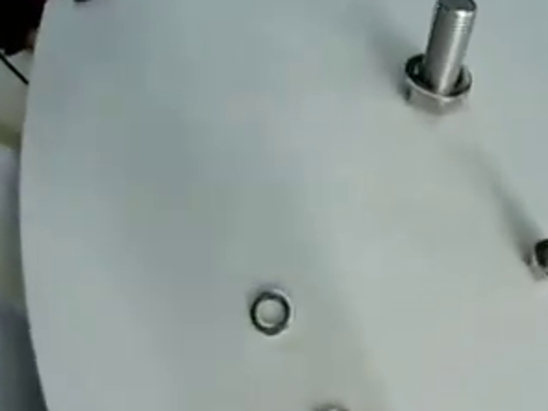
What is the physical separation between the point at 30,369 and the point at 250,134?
0.174 m

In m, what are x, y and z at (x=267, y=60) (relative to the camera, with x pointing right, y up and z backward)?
(-0.006, 0.090, -0.231)

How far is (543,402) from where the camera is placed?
121 mm

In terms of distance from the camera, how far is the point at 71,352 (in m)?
0.166

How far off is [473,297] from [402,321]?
0.033 meters

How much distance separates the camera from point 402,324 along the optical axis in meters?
0.148

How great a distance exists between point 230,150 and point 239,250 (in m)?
0.056

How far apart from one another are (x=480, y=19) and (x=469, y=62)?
0.056 meters

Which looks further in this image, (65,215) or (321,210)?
(65,215)

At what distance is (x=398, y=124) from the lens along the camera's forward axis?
19.4cm

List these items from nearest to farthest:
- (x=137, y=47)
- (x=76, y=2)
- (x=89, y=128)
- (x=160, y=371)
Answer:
(x=160, y=371)
(x=89, y=128)
(x=137, y=47)
(x=76, y=2)

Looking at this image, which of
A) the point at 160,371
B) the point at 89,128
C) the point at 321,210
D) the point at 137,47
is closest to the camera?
the point at 160,371

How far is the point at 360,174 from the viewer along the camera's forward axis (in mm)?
183

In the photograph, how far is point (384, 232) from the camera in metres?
0.168

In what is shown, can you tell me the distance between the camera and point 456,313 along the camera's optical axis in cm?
14.6

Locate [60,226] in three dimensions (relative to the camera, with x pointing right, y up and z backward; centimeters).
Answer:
(-12.2, -0.7, -20.1)

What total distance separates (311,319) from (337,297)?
1.4 cm

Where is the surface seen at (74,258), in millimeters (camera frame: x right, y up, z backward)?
(-107, -24, -190)

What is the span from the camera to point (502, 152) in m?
0.178

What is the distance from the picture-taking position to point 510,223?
16.0 cm

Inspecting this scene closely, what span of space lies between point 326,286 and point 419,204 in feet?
0.188

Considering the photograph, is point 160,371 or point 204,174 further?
point 204,174

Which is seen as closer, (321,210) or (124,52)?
(321,210)
